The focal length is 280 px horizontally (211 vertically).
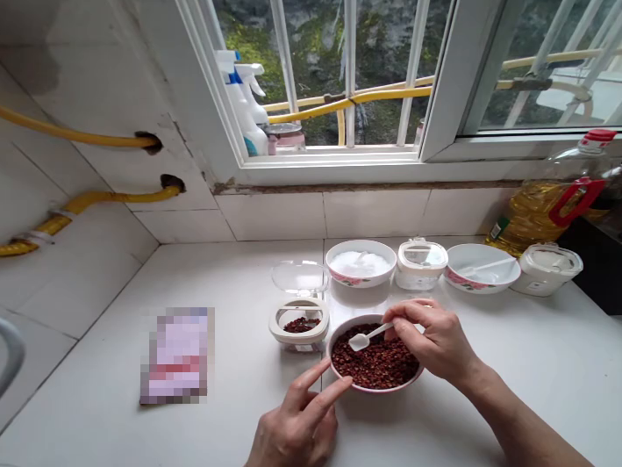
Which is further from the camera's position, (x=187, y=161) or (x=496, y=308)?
(x=187, y=161)

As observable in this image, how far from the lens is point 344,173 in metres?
0.512

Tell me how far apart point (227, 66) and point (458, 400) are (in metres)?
0.716

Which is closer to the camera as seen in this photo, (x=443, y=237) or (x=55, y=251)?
(x=55, y=251)

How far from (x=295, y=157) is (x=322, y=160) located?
5.4 centimetres

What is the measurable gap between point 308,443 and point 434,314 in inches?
7.79

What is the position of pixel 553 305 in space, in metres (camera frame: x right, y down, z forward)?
(0.399, 0.155, 0.396)

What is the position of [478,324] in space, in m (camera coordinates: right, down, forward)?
(0.272, 0.196, 0.402)

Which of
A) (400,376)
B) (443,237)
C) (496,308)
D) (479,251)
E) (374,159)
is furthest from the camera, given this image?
(443,237)

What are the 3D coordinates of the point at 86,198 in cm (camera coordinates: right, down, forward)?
(-33.6, -6.7, 47.2)

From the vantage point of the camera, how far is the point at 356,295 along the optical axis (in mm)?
486

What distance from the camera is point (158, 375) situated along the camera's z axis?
1.322ft

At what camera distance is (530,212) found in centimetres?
43.1

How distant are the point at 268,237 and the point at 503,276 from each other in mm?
465

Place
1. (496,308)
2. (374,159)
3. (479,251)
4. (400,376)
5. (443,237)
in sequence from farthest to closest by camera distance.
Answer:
(443,237), (374,159), (479,251), (496,308), (400,376)

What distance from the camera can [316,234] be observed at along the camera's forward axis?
1.965ft

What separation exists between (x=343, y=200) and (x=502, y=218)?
302 millimetres

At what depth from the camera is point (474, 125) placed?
46.8 cm

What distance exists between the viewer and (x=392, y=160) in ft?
1.681

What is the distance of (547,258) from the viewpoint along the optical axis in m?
0.382

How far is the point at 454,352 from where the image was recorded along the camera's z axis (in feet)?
0.770

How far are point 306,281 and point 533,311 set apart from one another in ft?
1.268
